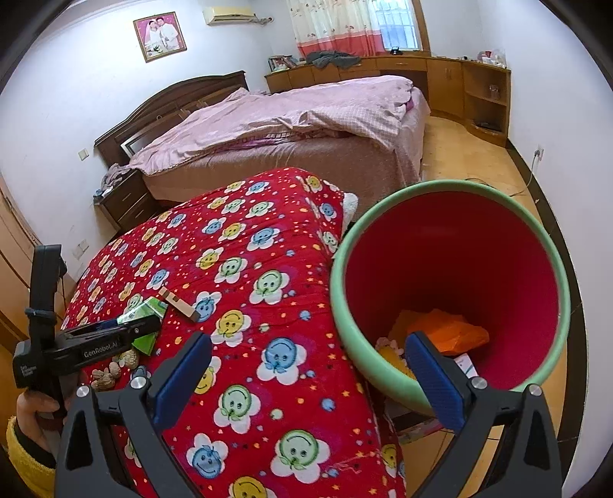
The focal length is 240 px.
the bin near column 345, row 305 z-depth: 7 in
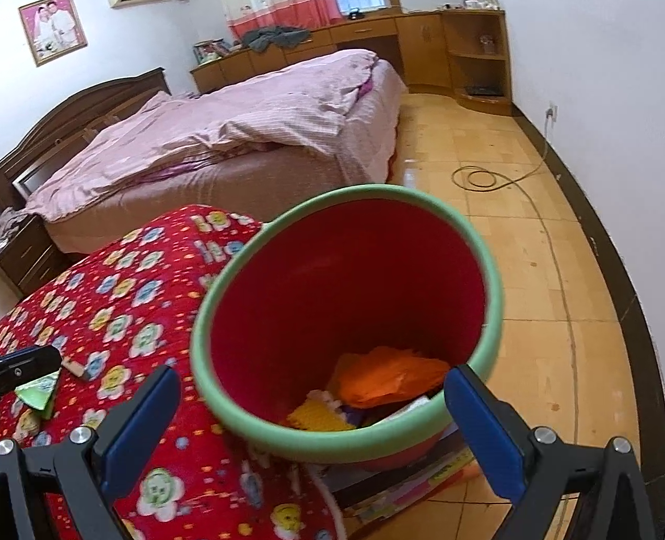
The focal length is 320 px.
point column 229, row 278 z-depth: 11 in
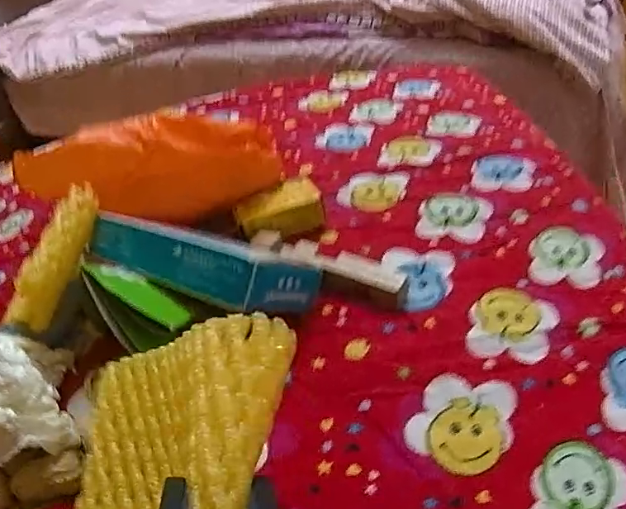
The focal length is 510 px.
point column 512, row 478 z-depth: 5 in
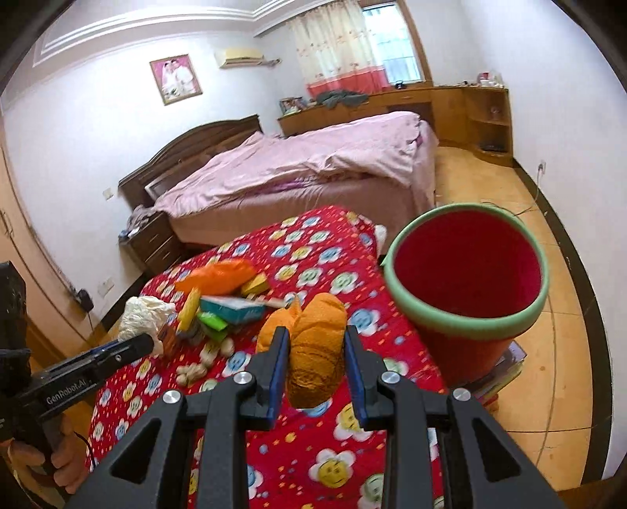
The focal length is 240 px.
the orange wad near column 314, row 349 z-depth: 4 in
